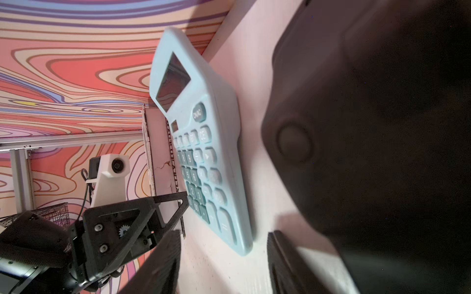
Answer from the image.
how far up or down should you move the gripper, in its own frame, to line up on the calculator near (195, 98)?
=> up 6.6 centimeters
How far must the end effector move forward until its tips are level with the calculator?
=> about 4.7 centimeters
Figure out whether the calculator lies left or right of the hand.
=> left
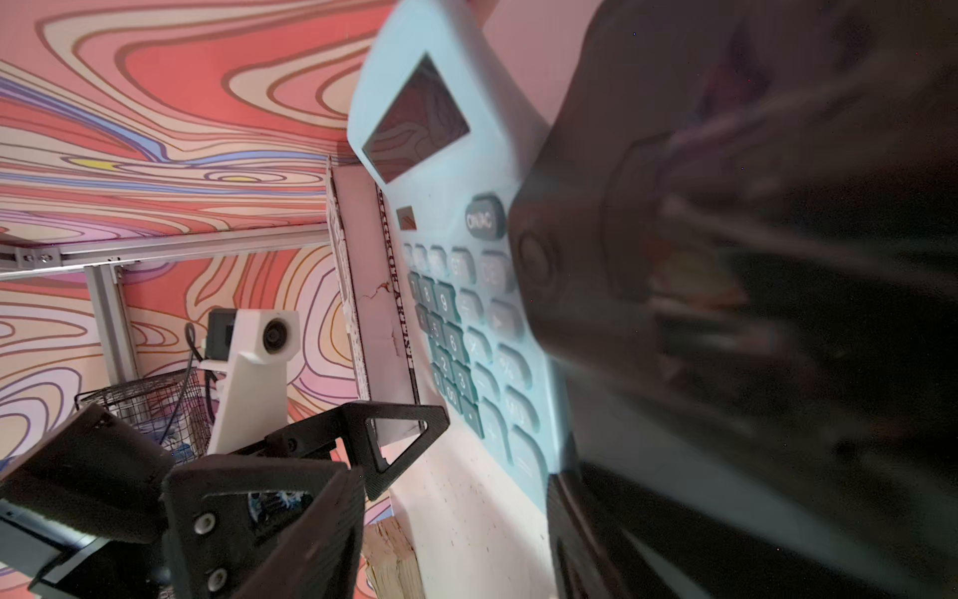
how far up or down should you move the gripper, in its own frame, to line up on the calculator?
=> up 8.5 centimeters
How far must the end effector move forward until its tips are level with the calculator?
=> about 4.1 centimeters
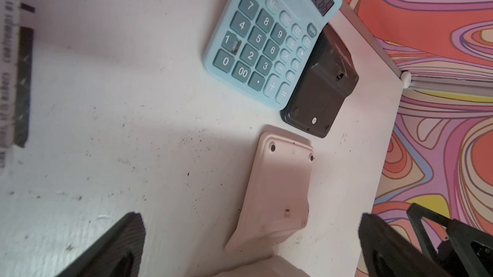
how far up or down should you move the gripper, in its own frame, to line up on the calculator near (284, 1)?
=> up 8.5 centimeters
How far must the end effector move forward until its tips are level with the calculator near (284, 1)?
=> about 16.9 centimeters
